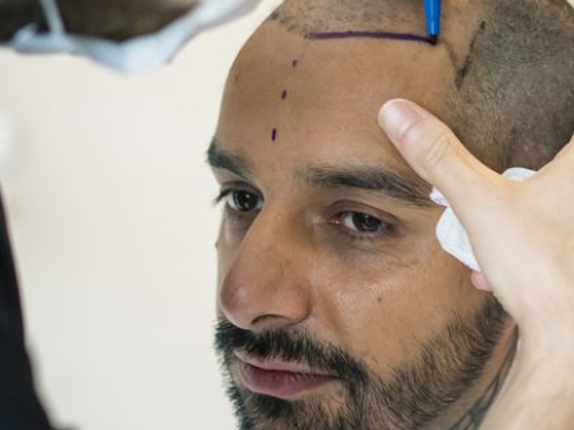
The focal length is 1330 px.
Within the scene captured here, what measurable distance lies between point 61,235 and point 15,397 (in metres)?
0.58

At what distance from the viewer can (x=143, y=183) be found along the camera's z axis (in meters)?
1.03

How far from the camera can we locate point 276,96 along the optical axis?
863 millimetres

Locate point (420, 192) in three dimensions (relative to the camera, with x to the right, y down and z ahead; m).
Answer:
(0.09, -0.01, 0.85)

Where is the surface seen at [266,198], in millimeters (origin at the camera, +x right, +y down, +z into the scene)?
(-13, -11, 856)

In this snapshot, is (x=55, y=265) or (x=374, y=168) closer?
(x=374, y=168)

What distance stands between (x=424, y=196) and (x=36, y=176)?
433 mm

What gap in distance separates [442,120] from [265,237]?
139 mm

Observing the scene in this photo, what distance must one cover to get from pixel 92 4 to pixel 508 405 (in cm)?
31

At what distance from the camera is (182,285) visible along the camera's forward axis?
0.94 metres

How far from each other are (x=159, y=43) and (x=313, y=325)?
218mm

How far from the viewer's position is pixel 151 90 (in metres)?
0.90

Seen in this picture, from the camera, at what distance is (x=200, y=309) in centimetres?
89

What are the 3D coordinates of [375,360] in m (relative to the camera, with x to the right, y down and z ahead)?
(0.06, 0.10, 0.88)

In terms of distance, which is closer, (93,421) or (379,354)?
(379,354)

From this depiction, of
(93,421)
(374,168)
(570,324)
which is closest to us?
(570,324)

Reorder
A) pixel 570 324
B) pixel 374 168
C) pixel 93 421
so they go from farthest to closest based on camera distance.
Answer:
pixel 93 421 → pixel 374 168 → pixel 570 324

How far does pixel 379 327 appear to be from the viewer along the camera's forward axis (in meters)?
0.88

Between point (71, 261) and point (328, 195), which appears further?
point (71, 261)

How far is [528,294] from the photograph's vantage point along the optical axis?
27.9 inches

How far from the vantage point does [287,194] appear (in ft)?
2.80

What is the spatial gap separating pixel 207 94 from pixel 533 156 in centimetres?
22

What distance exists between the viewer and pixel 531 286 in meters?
0.71
